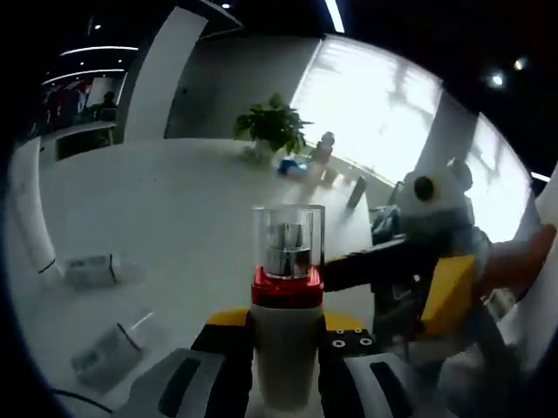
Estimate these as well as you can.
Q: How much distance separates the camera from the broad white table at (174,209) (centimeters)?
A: ~32.6 cm
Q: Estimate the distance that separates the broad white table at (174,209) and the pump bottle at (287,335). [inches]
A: ~13.6 in
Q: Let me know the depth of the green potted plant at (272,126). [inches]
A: ~31.8 in
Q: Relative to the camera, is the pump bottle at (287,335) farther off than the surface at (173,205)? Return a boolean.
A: false
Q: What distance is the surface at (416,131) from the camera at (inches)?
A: ~59.8 in
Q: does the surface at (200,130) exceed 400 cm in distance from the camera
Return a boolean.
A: false
